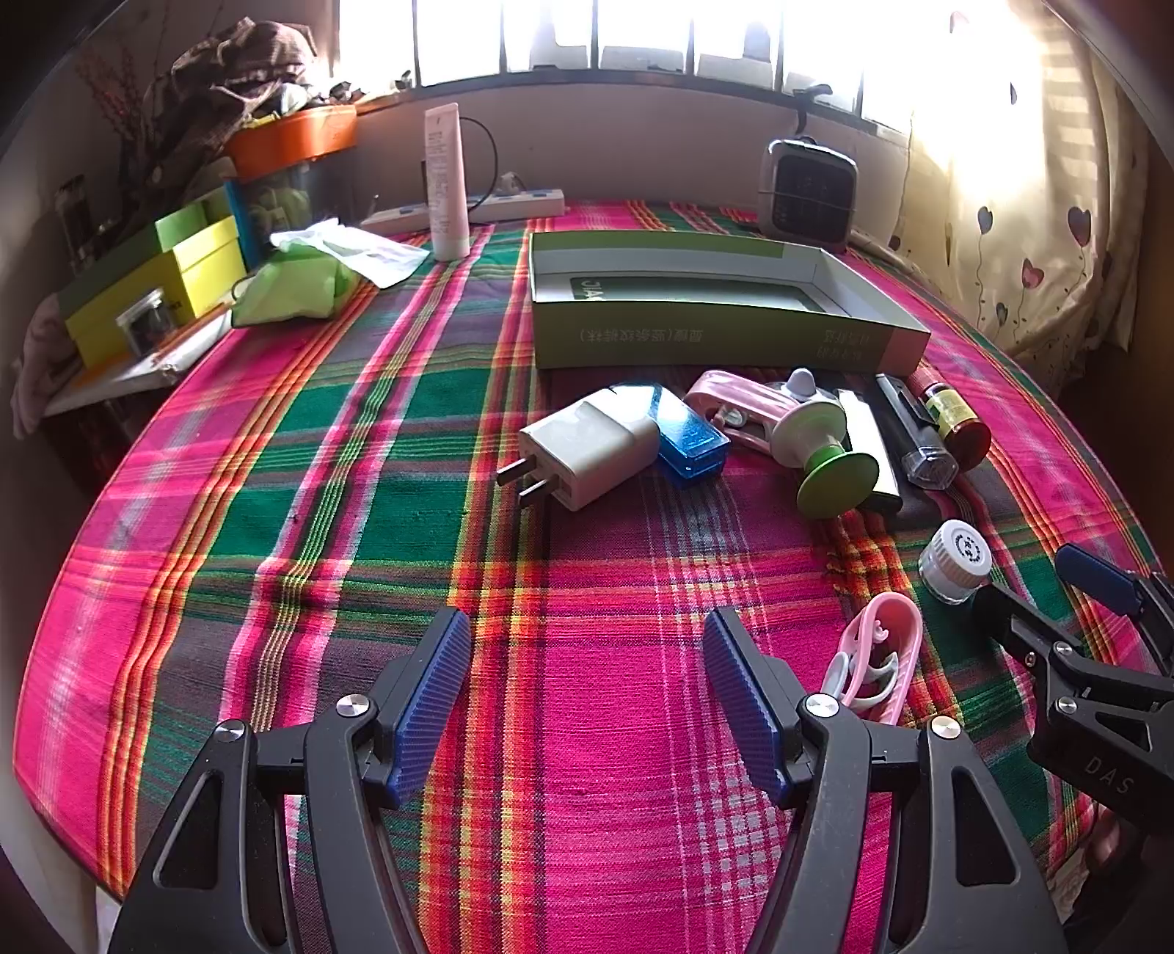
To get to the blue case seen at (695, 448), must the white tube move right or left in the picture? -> right
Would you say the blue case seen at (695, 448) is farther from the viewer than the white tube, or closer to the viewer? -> closer
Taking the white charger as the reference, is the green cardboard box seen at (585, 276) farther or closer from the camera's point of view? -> farther
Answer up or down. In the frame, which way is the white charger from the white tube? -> down
